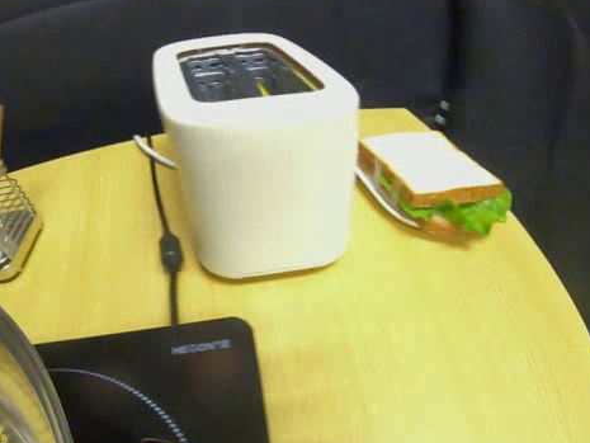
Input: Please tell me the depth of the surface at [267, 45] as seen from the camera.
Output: I'd say 0.360m.
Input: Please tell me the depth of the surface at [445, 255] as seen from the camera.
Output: I'd say 0.361m.
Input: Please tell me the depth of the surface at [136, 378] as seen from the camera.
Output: I'd say 0.205m.
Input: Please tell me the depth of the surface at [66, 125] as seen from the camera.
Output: I'd say 0.611m.
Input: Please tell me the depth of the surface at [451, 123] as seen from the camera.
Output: I'd say 0.881m.
